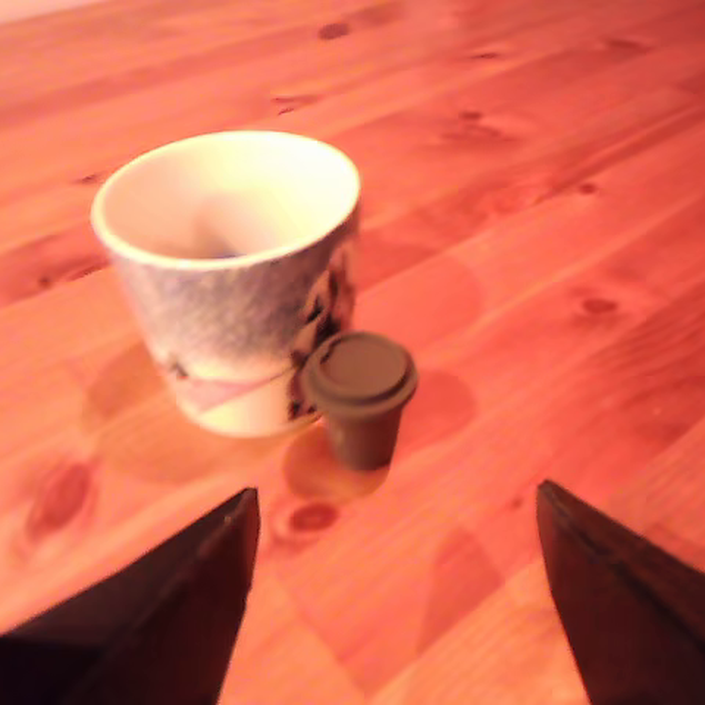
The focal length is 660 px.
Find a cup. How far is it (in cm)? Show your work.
Location: (225, 228)
Edge pixels: (225, 132), (225, 434)
Size in the image = 434 - 132 = 302 px
Physical size ≈ 10.9 cm
Depth = focal length × physical size / size in the image = 660 × 10.9 / 302 = 23.8 cm
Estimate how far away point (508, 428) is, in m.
0.244
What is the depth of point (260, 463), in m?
0.235
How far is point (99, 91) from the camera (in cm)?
47.9
